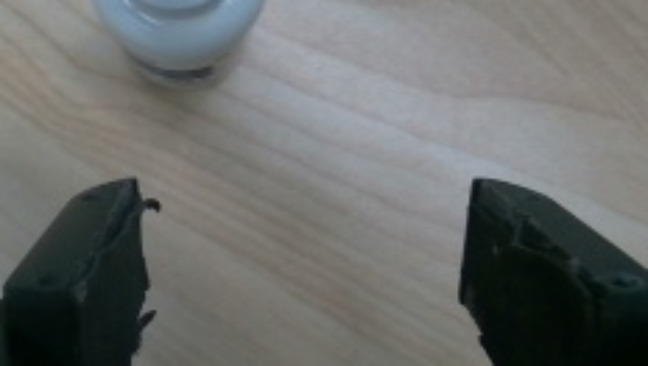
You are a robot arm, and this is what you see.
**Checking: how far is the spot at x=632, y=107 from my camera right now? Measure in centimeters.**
16.8 centimeters

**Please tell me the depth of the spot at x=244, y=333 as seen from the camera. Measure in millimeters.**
150 millimeters

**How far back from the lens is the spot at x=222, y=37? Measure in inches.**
4.3 inches

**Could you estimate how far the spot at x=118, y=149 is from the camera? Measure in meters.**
0.142 meters

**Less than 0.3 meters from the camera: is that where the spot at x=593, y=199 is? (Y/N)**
Y

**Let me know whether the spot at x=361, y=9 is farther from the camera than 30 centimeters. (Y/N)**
N

